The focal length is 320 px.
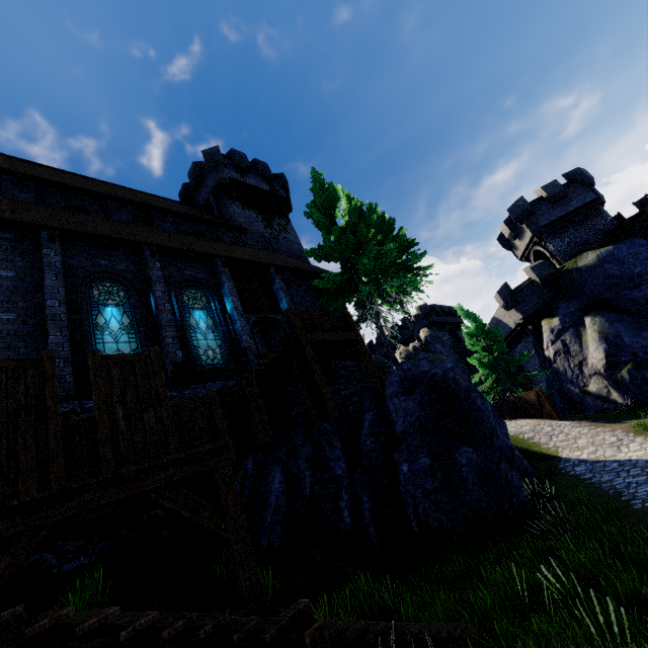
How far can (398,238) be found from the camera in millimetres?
20688

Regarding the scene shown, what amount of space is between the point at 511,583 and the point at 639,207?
34.2 metres

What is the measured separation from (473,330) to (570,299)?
7081 mm

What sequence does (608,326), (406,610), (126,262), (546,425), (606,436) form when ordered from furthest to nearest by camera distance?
(608,326) > (546,425) > (606,436) > (126,262) > (406,610)

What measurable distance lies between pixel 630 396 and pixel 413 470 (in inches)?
665

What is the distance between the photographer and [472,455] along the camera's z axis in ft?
35.4

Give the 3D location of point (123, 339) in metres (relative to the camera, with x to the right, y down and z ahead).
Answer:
(-6.56, 0.51, 10.58)

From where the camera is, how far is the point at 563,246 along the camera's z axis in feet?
89.0

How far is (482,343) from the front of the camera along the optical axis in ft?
89.0

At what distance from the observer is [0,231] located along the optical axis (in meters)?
9.99

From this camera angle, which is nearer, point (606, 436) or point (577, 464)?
point (577, 464)

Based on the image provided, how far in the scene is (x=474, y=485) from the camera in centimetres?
1059

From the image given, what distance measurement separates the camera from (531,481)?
1191 centimetres

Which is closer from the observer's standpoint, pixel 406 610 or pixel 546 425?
pixel 406 610

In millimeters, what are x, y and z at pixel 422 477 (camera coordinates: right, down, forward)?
(3290, 5112, 10797)

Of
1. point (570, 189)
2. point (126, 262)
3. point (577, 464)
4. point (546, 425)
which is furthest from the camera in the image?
point (570, 189)

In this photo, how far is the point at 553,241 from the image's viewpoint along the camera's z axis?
27500 millimetres

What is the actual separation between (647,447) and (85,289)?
2082 centimetres

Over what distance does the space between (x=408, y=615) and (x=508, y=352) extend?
120 feet

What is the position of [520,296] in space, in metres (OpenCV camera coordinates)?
(17.21, -2.43, 28.31)

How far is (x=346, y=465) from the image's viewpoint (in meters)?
11.8

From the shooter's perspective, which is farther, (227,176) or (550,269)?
(550,269)

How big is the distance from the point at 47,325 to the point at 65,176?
45.2ft
